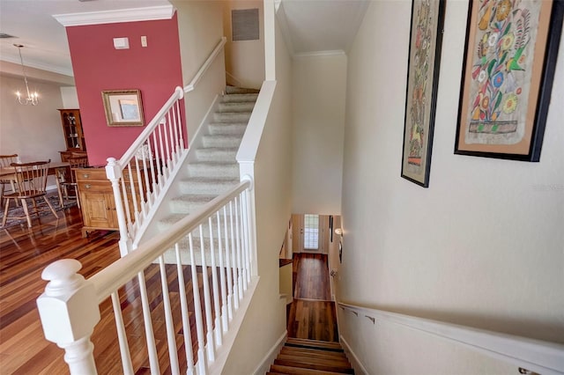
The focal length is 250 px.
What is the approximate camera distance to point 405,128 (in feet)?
4.30

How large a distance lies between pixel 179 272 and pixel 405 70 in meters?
1.54

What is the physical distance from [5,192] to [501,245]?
8.33 m

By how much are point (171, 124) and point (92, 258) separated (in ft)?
5.77

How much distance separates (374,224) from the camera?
6.46 ft

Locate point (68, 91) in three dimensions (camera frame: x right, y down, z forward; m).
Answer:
(-5.80, -2.59, 6.72)

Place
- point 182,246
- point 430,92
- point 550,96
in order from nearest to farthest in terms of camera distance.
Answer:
1. point 550,96
2. point 430,92
3. point 182,246

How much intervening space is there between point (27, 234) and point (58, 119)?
4.73 m

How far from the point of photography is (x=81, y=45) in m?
3.19

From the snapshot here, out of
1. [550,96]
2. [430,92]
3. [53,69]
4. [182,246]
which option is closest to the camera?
[550,96]

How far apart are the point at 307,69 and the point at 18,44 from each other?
4.83 metres

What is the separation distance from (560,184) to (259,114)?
6.45 feet

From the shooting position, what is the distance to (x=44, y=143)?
250 inches

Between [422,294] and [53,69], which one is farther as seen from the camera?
[53,69]

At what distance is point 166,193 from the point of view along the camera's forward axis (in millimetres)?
2779

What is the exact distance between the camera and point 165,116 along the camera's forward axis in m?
2.90

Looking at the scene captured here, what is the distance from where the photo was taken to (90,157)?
352cm

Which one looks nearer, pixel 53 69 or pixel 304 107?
pixel 304 107

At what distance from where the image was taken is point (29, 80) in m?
5.90

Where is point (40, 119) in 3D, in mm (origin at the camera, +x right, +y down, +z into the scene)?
(-6077, -1722, 6250)

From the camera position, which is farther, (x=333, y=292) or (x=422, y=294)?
(x=333, y=292)

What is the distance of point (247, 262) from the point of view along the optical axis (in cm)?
190

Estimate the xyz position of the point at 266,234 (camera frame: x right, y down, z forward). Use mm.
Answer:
(-152, 465, 2447)
